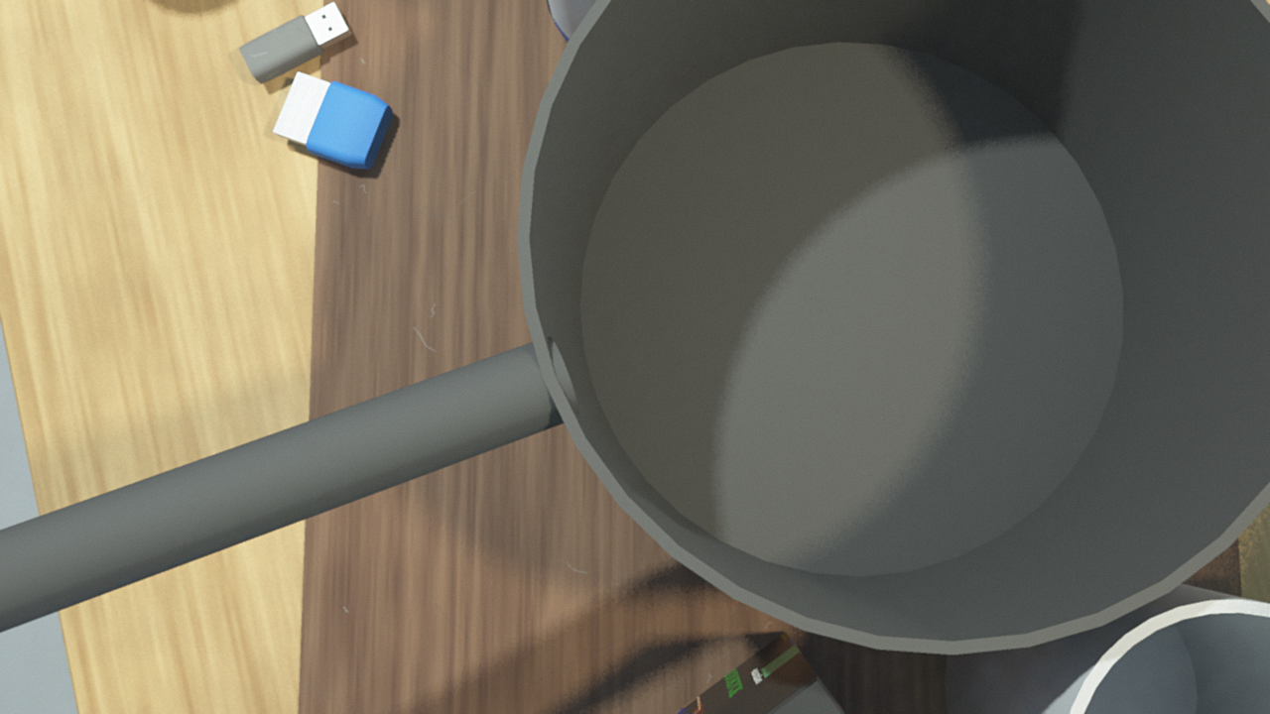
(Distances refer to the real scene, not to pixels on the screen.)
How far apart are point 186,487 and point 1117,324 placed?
0.30 metres

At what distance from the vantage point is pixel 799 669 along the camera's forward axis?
0.29 meters

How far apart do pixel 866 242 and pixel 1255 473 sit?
0.15 m

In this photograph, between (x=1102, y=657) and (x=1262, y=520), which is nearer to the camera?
(x=1102, y=657)

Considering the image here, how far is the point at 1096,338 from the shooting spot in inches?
13.86

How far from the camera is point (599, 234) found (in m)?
0.36

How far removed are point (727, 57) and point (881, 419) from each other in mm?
136

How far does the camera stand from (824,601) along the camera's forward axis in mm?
276

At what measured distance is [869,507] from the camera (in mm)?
348

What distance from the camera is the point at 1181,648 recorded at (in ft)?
1.12

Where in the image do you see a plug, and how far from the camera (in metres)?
(294, 43), 0.366 metres

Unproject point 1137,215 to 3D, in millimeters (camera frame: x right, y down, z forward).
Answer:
(165, -46, 336)

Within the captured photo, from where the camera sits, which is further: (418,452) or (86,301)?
(86,301)

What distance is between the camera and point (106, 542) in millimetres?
225

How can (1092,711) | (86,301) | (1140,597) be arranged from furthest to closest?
(86,301)
(1092,711)
(1140,597)

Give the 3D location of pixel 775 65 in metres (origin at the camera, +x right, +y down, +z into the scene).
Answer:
(0.050, -0.104, 0.366)

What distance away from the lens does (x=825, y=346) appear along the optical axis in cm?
35.5

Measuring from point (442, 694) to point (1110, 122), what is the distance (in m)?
0.29
